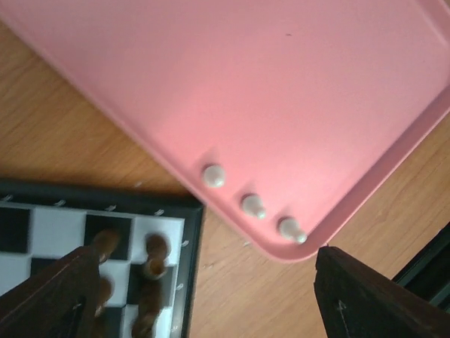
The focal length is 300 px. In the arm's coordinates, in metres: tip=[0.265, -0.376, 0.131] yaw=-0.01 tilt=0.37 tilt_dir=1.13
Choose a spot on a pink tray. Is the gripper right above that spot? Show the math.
Pink tray: pixel (283, 74)
Going straight down, the gripper lands at: (181, 190)
Gap right in the image ~ 0.074 m
Gap up in the image ~ 0.084 m
Image right, in the arm's axes = (cos(yaw), sin(yaw)) = (cos(-0.01), sin(-0.01)) = (1.000, -0.010)
Image up, in the arm's axes = (-sin(yaw), cos(yaw)) = (0.010, 1.000)
Move = gap right * image right + gap up * image up = 0.074 * (1.000, -0.010) + 0.084 * (0.010, 1.000) = (0.075, 0.083) m
Goal = tip + move = (0.265, -0.376) + (0.075, 0.083) = (0.340, -0.293) m
Length of the move = sqrt(0.075**2 + 0.083**2) = 0.112 m
Lined up (within 0.02 m)? 0.112 >= 0.02, so no
